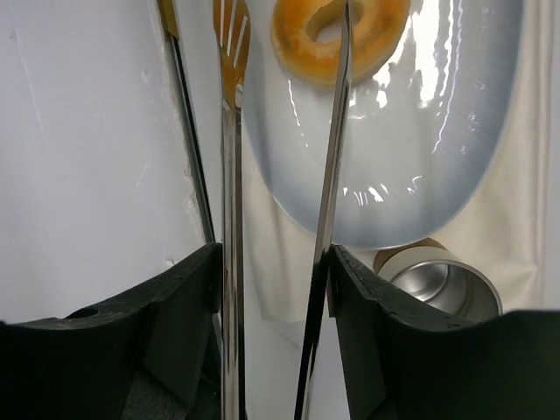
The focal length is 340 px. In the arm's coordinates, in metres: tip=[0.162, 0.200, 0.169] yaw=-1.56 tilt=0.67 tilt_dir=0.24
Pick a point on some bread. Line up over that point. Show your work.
Bread: at (306, 39)
Spot straight below the gripper: (311, 194)
Offset right in the image ≈ -0.002 m
Offset up in the image ≈ 0.111 m
Image right, in the arm's axes = (cos(yaw), sin(yaw)) = (cos(-1.56), sin(-1.56)) = (0.011, -1.000)
Image up, in the arm's axes = (-sin(yaw), cos(yaw)) = (1.000, 0.011)
Move = offset right × image right + offset up × image up = -0.002 × (0.011, -1.000) + 0.111 × (1.000, 0.011) = (0.111, 0.003) m
Target = tip + move = (0.162, 0.200) + (0.111, 0.003) = (0.273, 0.203) m
Length of the move = √(0.111² + 0.003²) = 0.111 m
Lined up already (within 0.02 m)? 0.111 ≥ 0.02, so no
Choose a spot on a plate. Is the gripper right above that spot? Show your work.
Plate: at (420, 157)
Spot straight below the gripper: (311, 194)
Offset right in the image ≈ 0.083 m
Offset up in the image ≈ 0.030 m
Image right, in the arm's axes = (cos(yaw), sin(yaw)) = (cos(-1.56), sin(-1.56)) = (0.011, -1.000)
Image up, in the arm's axes = (-sin(yaw), cos(yaw)) = (1.000, 0.011)
Move = offset right × image right + offset up × image up = 0.083 × (0.011, -1.000) + 0.030 × (1.000, 0.011) = (0.031, -0.083) m
Target = tip + move = (0.162, 0.200) + (0.031, -0.083) = (0.193, 0.117) m
Length of the move = √(0.031² + (-0.083)²) = 0.089 m
Lined up (within 0.02 m)? 0.089 ≥ 0.02, so no
